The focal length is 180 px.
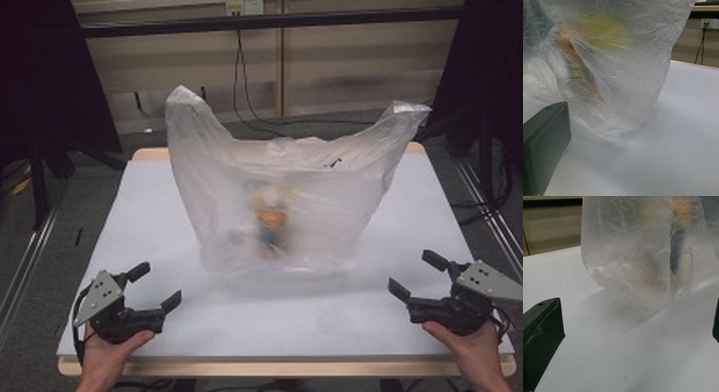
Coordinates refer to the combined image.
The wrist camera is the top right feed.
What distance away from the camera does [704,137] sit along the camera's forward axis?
235 millimetres

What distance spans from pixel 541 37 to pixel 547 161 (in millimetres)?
286

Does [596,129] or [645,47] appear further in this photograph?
[596,129]

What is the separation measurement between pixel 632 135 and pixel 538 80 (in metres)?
0.203

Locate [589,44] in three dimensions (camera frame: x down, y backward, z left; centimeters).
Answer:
(-5.6, -18.8, 3.3)

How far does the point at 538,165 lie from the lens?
68 mm

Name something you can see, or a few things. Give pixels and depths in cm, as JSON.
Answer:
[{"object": "bag", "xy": [592, 61], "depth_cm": 19.7}]

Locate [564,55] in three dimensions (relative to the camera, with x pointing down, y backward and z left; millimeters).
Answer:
(-64, -268, 84)

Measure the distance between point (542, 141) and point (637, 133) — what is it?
19.5 cm

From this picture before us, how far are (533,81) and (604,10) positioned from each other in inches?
9.06

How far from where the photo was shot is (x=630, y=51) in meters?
0.181

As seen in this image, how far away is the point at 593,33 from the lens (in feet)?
0.589

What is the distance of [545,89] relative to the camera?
1.088 ft

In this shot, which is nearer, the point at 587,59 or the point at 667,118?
the point at 587,59

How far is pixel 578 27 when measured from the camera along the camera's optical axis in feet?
0.610

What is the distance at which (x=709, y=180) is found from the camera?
0.179 m

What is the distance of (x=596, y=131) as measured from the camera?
0.873 feet
